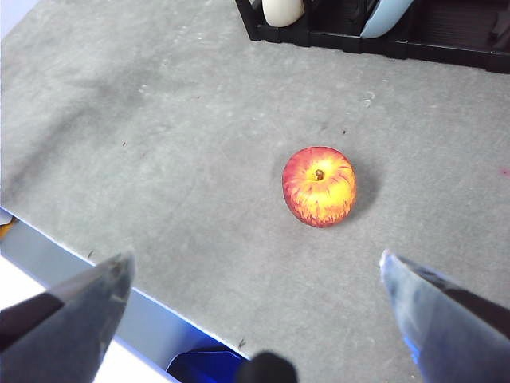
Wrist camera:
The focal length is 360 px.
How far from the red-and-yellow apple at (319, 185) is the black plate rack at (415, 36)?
9.8 inches.
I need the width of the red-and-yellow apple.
2.6 inches.
